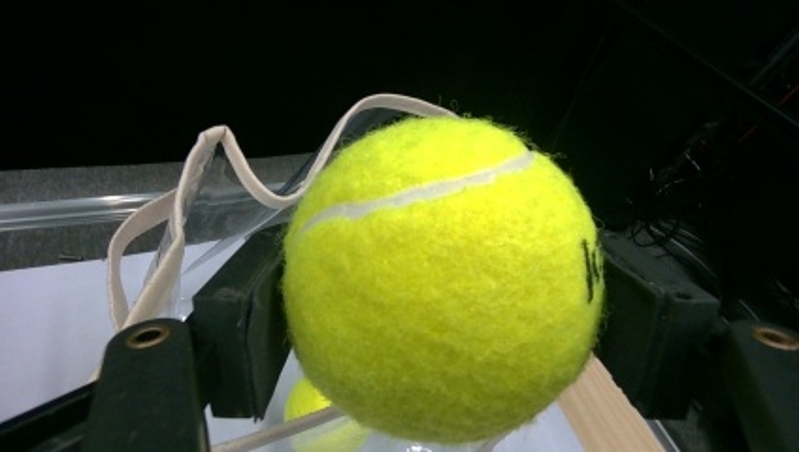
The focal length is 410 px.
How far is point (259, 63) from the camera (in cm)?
111.2
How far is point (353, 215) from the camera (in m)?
0.07
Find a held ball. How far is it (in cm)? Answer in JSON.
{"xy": [443, 283], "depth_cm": 6.4}
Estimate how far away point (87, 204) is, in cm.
119.7
